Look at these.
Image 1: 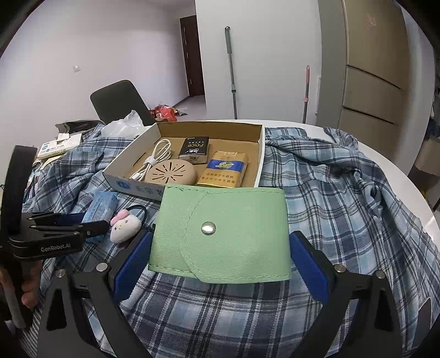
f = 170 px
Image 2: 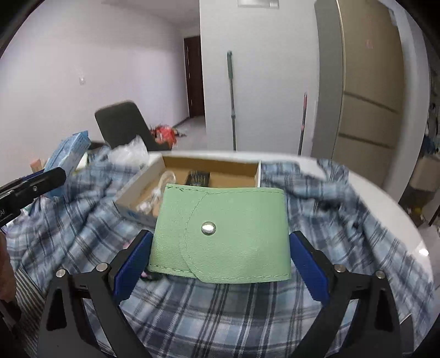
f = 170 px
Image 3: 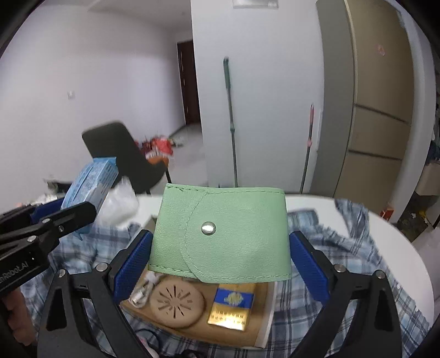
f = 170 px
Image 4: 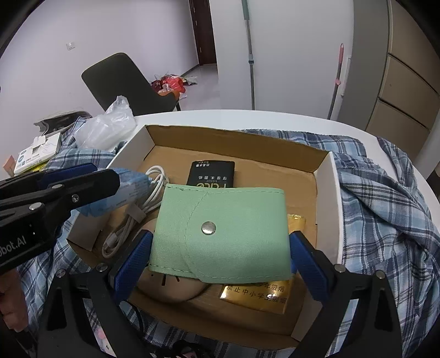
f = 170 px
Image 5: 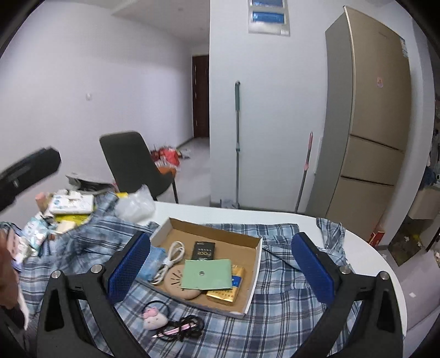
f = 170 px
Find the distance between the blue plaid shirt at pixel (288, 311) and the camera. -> Somewhere near 221 mm.
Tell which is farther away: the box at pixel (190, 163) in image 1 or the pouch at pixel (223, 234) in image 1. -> Farther: the box
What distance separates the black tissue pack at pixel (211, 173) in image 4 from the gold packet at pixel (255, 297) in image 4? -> It comes to 120 mm.
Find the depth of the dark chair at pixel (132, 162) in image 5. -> 948 mm from the camera.
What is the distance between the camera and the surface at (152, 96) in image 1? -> I'd say 2422 mm.
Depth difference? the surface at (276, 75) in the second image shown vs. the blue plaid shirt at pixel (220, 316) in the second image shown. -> It's 907 mm deeper.
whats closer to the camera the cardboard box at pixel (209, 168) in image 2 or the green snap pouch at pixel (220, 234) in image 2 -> The green snap pouch is nearer the lens.
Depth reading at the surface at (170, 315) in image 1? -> It's about 116 mm away.
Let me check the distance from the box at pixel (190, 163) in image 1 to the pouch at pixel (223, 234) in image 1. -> Best guess: 176 mm.
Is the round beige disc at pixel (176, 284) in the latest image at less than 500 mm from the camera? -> Yes
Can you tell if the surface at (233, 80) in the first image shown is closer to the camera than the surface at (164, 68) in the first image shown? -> Yes
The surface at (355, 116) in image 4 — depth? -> The camera is 708 mm from the surface at (355, 116) in image 4.
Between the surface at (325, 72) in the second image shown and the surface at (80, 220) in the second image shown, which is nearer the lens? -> It looks like the surface at (80, 220) in the second image shown is nearer.
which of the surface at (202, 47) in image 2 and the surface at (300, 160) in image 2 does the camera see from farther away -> The surface at (202, 47) in image 2 lies farther out.
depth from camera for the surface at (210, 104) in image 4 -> Estimated at 1877 mm.
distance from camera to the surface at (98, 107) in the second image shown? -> It's about 1416 mm away.
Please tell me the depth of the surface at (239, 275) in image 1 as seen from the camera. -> Maybe 91 mm.
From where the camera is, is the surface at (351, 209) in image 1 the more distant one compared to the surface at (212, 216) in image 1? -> Yes
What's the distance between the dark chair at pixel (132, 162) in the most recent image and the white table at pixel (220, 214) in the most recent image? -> That's roughly 738 mm.
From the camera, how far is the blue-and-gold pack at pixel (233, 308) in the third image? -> It's about 179 mm away.
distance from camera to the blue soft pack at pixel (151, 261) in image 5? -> 297 mm, roughly.
